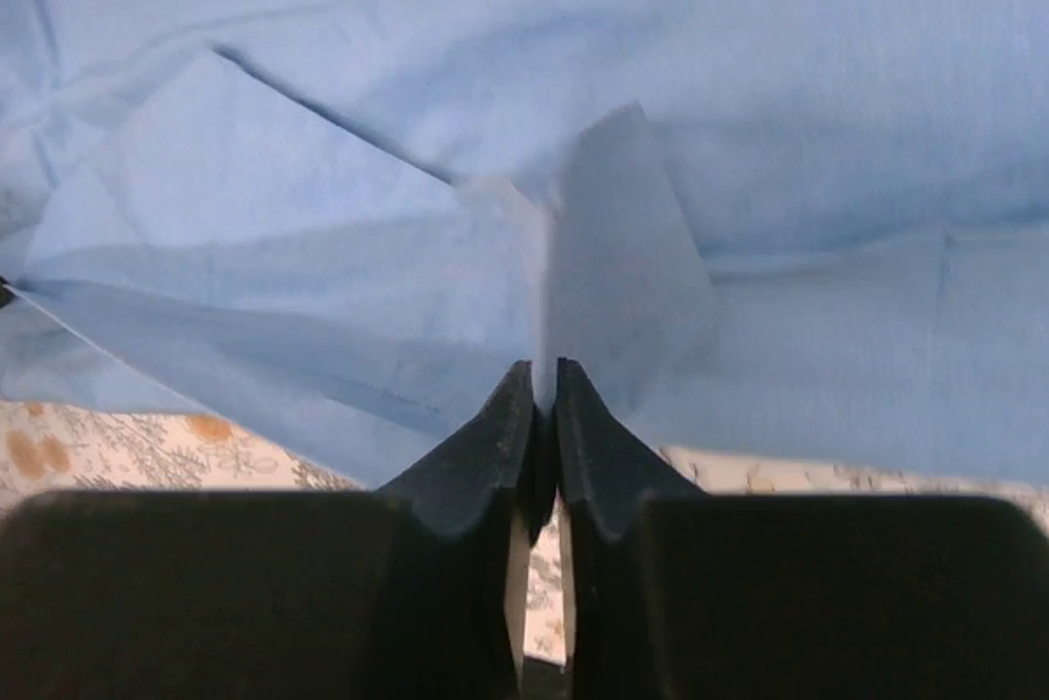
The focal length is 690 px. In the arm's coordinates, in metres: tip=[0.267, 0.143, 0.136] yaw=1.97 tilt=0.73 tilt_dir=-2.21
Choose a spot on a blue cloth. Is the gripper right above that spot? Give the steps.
Blue cloth: at (304, 183)
Where the gripper would land: (658, 286)
Error right in the picture: about -0.169 m
Error up in the picture: about 0.024 m
Picture right, in the arm's axes = (cos(yaw), sin(yaw)) = (cos(1.97), sin(1.97)) = (-0.389, 0.921)
Picture up, in the arm's axes = (-sin(yaw), cos(yaw)) = (-0.921, -0.389)
Move = error right * picture right + error up * picture up = -0.169 * (-0.389, 0.921) + 0.024 * (-0.921, -0.389) = (0.044, -0.165) m
Target = tip + move = (0.267, 0.143) + (0.044, -0.165) = (0.311, -0.022) m
Length of the move = sqrt(0.044^2 + (-0.165)^2) = 0.171 m
Lined up (within 0.02 m)? 0.171 >= 0.02, so no
